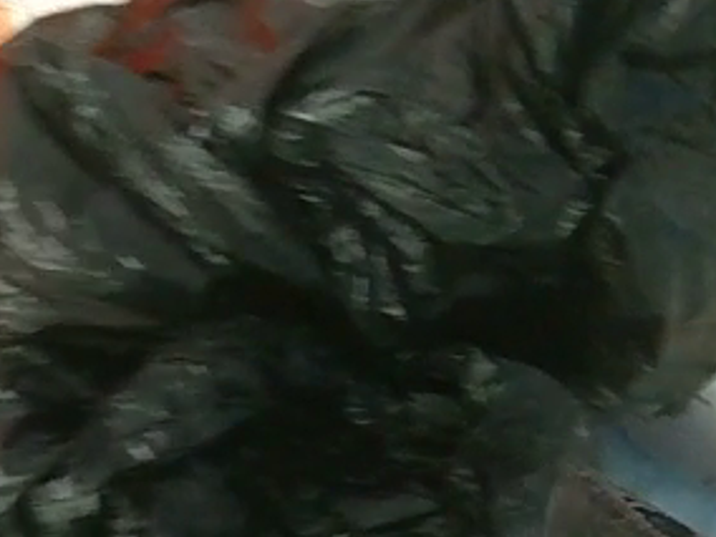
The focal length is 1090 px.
What's the depth of the point at (321, 495) in this frame? Reply in plain English. -> 21.4 cm, roughly.
Along the viewing direction, how far away is the point at (137, 339)? Reply in plain English. -> Approximately 22.1 cm.
How far is the point at (437, 233) from where the picture was taken? Reply in plain English. -> 21.6 cm or so.
Which of these is closer to the viewer: the point at (303, 41) or the point at (616, 462)? Reply in plain English. -> Looks like the point at (303, 41).
How far is the point at (303, 41) located from the point at (616, 462)? Reply in plain English. -> approx 13.1 cm
Find the depth of the point at (301, 74). Reply in plain English. -> Approximately 21.7 cm.
I want to know how far the point at (228, 240) is from the camera. Reply in plain English. -> The point at (228, 240) sits about 22.1 cm away.
